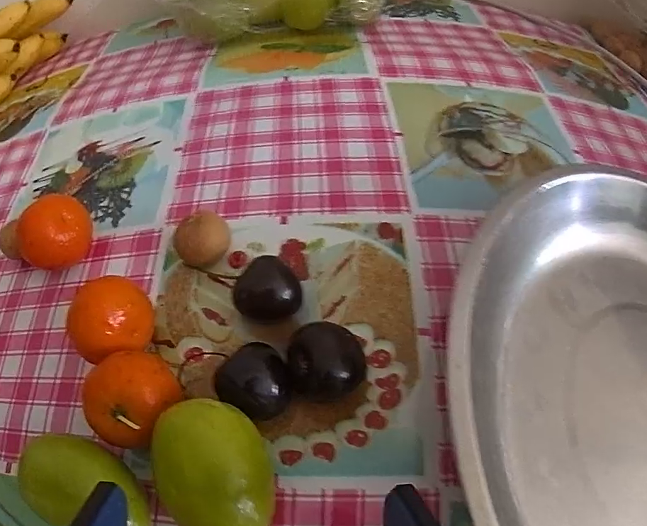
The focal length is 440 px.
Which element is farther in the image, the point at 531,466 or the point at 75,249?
the point at 75,249

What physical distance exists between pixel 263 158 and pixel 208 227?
73mm

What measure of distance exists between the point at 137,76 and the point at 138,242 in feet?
0.618

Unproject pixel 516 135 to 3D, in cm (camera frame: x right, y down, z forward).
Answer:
(12.4, -8.7, 25.2)

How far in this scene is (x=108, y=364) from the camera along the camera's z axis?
13.9 cm

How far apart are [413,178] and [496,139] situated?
0.071 metres

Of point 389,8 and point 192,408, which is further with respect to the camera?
point 389,8

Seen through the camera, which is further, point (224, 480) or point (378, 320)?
point (378, 320)

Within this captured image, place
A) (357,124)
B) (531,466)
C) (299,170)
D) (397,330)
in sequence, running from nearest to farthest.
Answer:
(531,466)
(397,330)
(299,170)
(357,124)

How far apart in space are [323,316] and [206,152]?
0.129 m

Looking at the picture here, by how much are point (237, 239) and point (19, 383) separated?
0.426 ft

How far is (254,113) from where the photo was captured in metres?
0.267

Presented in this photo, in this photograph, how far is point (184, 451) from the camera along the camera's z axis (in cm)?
11.8

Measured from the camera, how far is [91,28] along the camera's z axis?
404 millimetres

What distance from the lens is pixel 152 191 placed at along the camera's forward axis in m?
0.233

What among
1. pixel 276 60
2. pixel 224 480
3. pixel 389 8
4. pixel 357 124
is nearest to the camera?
pixel 224 480

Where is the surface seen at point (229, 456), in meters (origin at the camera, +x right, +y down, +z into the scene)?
(-0.027, 0.057, 0.118)

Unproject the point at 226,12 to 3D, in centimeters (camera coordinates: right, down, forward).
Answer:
(-6.6, -20.7, 30.5)

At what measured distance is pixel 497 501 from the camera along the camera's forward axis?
11.9 centimetres

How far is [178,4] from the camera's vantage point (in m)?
0.292

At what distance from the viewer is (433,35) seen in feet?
1.101

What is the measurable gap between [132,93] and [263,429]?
273 mm

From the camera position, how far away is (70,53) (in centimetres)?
39.3
